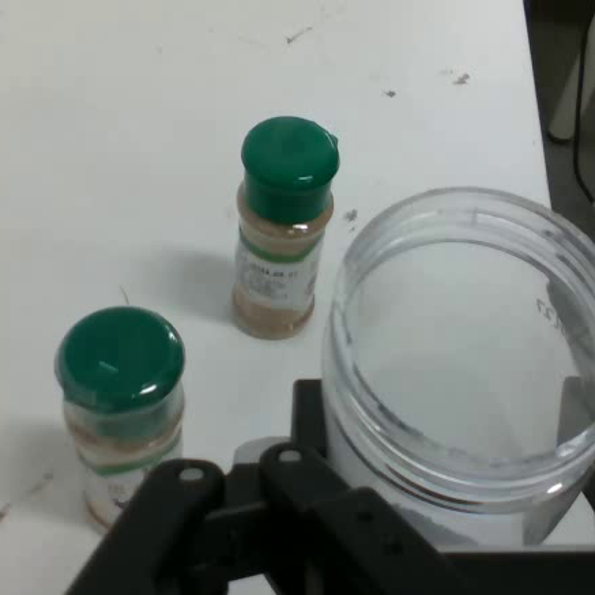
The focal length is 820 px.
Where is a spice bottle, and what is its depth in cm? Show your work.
Pixel: (289, 153)
Edge pixels: (240, 223), (322, 231)
Size in pixels = √((322 − 240)² + (231 − 223)²) = 82 px
Physical size ≈ 3.2 cm
Distance from the camera = focal length × physical size ÷ size in pixels = 820 × 3.2 ÷ 82 = 32.0 cm
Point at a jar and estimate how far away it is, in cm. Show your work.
Pixel: (119, 364)
Edge pixels: (67, 425), (183, 403)
Size in pixels = √((183 − 67)² + (425 − 403)²) = 118 px
Physical size ≈ 3.6 cm
Distance from the camera = focal length × physical size ÷ size in pixels = 820 × 3.6 ÷ 118 = 25.0 cm
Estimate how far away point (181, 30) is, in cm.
48.8
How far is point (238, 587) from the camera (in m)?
0.31
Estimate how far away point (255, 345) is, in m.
0.37
